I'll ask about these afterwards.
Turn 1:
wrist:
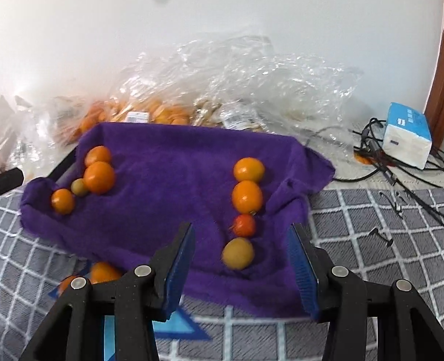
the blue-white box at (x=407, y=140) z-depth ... 10.3 inches
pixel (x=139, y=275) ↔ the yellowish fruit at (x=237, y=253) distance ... 4.6 inches
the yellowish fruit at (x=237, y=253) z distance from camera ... 7.1 inches
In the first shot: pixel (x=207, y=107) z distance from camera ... 13.6 inches
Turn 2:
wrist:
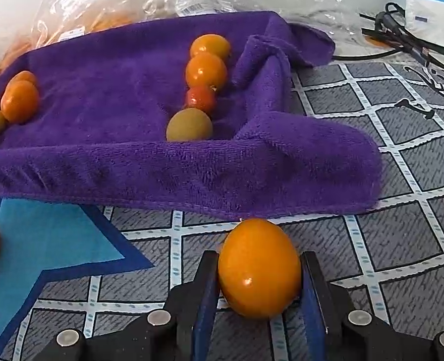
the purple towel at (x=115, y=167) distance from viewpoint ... 5.8 inches
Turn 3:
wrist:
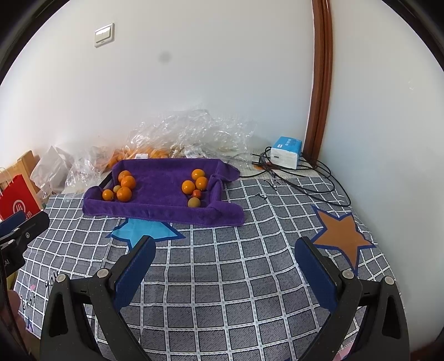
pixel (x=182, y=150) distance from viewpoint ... 19.9 inches
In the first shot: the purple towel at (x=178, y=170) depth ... 11.4 inches
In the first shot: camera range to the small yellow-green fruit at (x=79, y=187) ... 10.0 inches
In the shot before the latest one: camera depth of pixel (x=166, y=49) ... 11.4 inches
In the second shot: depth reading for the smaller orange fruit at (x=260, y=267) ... 4.0 inches
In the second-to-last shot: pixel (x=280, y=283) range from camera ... 3.9 inches
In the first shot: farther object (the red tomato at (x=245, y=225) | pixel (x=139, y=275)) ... The red tomato at (x=245, y=225)
